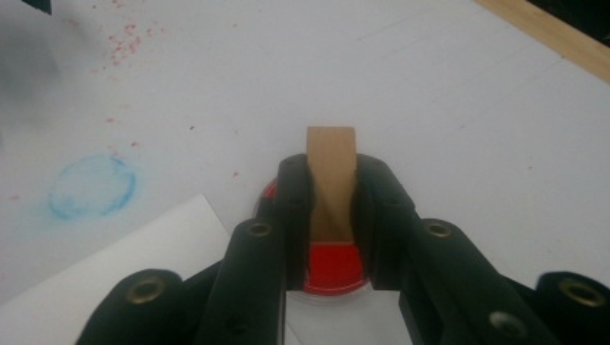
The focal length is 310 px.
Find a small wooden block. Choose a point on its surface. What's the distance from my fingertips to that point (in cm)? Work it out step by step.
Where the fingertips would meet: at (329, 190), depth ≈ 11.2 cm
Small wooden block: at (331, 178), depth ≈ 9.6 cm
Ahead = object depth - fingertip depth = 9.6 - 11.2 = -1.6 cm
Right of the fingertips ≈ -0.1 cm
Down from the fingertips ≈ -0.4 cm
Distance = √(ahead² + right² + down²) = √((-1.6)² + (-0.1)² + (-0.4)²) = 1.7 cm
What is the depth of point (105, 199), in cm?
18.6
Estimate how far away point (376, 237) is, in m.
0.078
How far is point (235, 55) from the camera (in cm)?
26.0
